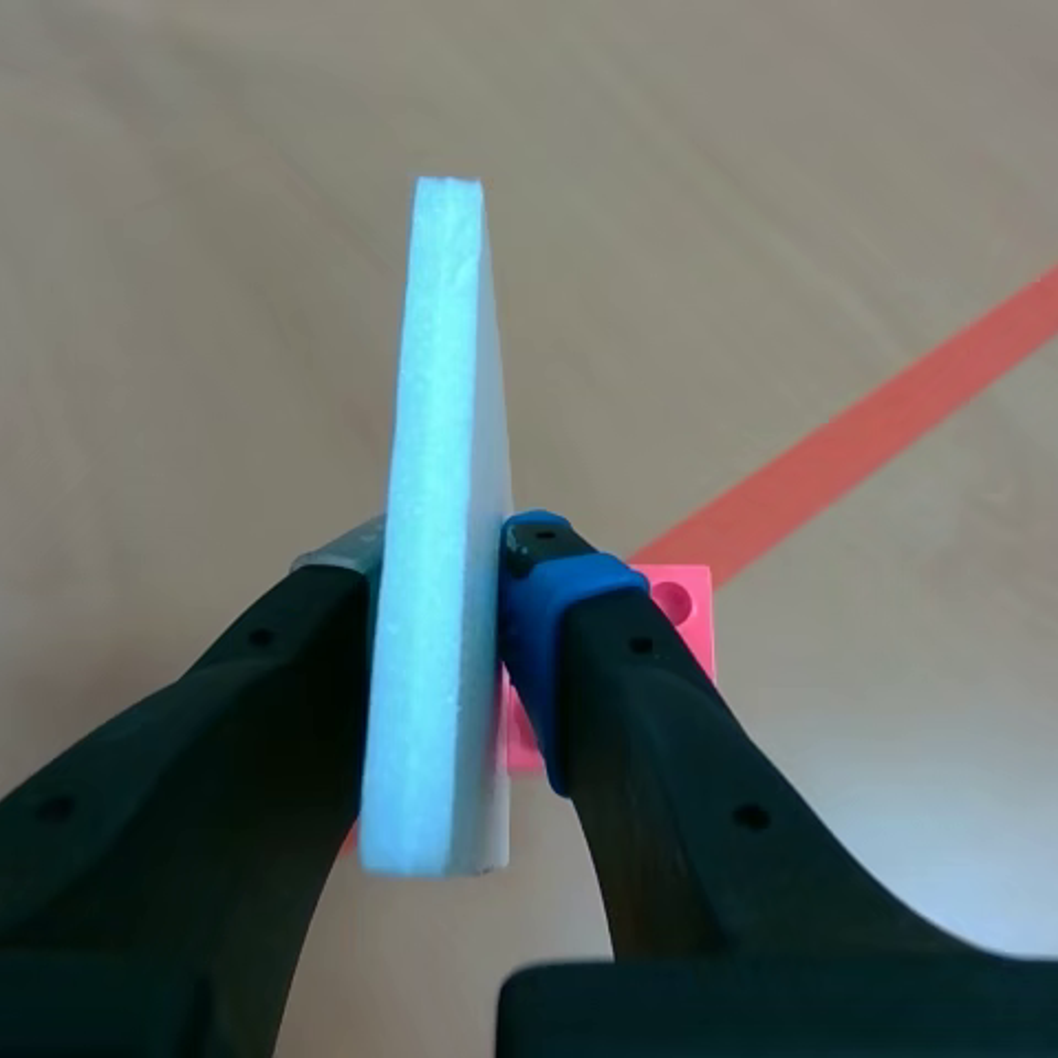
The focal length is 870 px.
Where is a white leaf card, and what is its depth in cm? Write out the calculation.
Location: (430, 419)
Edges: (433, 876), (438, 177)
Size in pixels = √((438 − 433)² + (876 − 177)²) = 699 px
True size ≈ 7.1 cm
Depth = focal length × true size ÷ size in pixels = 870 × 7.1 ÷ 699 = 8.8 cm
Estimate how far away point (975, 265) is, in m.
0.302
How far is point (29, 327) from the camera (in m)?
0.235
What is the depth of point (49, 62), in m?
0.285
